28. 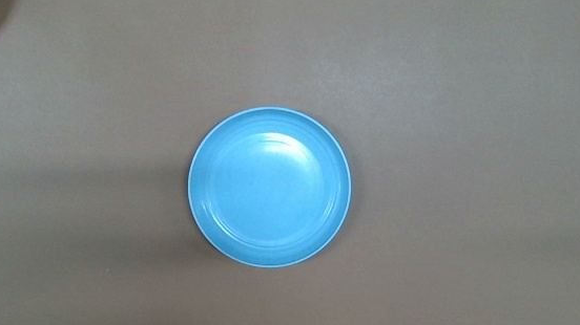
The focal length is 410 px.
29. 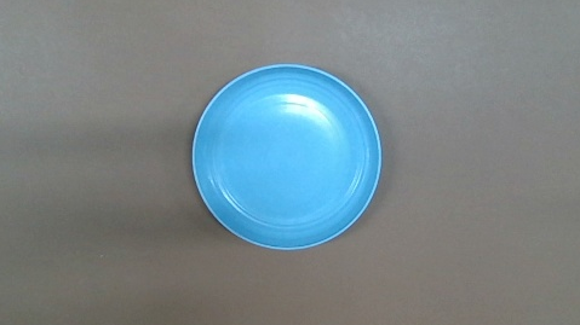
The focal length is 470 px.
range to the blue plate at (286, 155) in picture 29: 0.508 m
